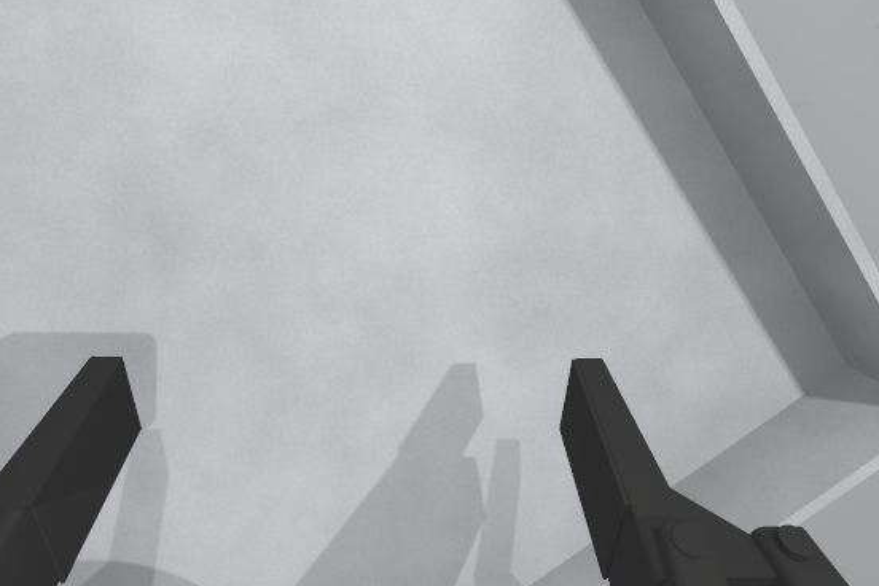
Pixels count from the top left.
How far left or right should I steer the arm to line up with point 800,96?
Right 4.7 inches.

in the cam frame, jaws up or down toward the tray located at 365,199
Up.

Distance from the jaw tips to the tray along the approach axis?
1.8 inches.

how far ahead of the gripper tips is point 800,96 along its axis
2.6 inches.

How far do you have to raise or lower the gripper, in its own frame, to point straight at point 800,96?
Up 1.7 inches.

